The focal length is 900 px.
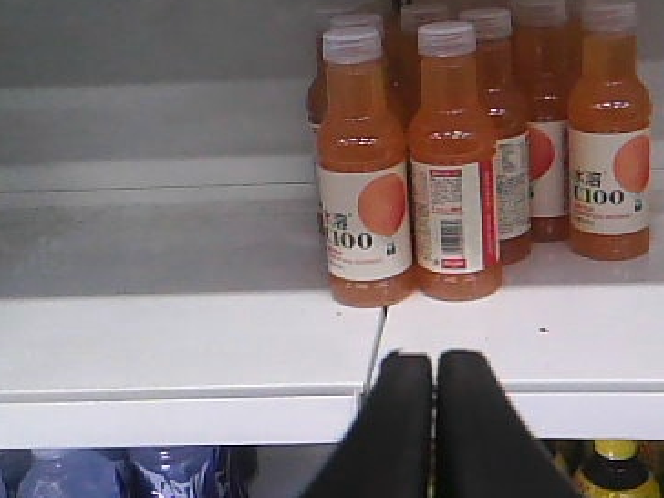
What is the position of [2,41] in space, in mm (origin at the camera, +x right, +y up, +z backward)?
(-307, 197, -881)

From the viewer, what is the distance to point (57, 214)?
0.90 metres

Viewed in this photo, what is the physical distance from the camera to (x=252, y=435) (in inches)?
22.70

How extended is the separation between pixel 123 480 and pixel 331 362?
26.9 cm

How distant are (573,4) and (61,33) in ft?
1.56

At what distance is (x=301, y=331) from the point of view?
63.7 cm

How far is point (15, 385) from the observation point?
2.003 ft

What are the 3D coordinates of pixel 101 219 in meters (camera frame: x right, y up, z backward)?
(-0.215, 0.028, -0.881)

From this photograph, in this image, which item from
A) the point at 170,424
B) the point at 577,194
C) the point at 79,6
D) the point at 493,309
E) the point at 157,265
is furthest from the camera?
the point at 79,6

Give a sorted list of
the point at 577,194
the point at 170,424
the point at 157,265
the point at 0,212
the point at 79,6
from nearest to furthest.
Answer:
the point at 170,424, the point at 577,194, the point at 157,265, the point at 79,6, the point at 0,212

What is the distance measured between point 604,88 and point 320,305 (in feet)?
0.87

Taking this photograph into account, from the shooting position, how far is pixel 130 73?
0.87 metres

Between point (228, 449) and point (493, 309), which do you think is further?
point (228, 449)

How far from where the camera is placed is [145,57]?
0.86m

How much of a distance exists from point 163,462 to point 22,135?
1.164 feet

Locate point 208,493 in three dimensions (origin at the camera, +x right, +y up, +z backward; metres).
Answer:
(-0.105, -0.211, -0.816)

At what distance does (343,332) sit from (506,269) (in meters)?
0.15

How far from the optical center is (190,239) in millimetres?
813

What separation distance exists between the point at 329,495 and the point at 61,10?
850mm

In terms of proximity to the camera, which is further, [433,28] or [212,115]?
[212,115]

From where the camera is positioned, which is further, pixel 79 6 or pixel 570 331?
pixel 79 6

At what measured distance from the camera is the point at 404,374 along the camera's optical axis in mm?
110

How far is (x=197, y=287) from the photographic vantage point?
720 mm
